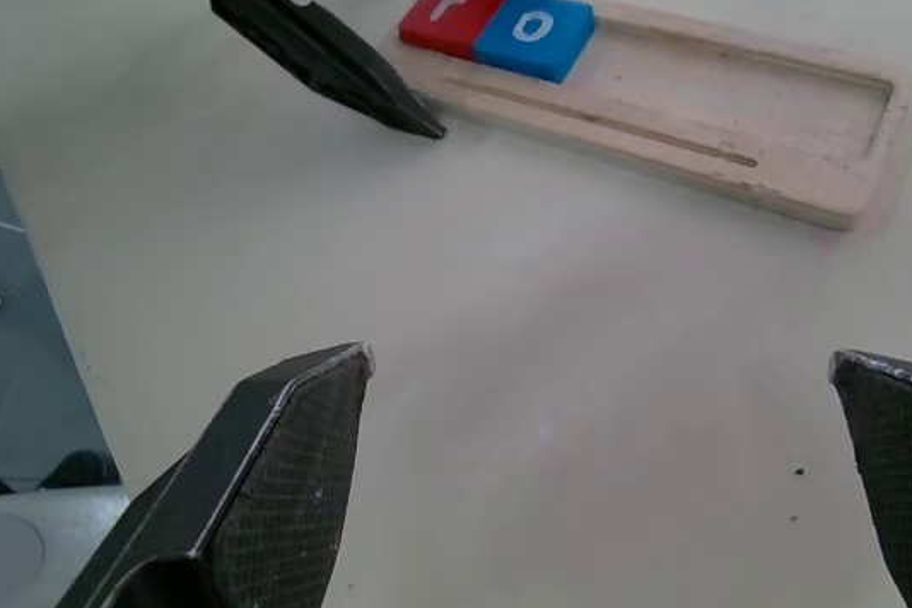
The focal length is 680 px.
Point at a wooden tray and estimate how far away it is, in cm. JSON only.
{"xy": [757, 120], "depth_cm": 19.7}
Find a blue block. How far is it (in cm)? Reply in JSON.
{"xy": [537, 35], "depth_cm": 21.9}
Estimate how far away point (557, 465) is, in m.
0.158
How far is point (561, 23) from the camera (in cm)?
21.9
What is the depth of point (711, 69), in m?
0.210
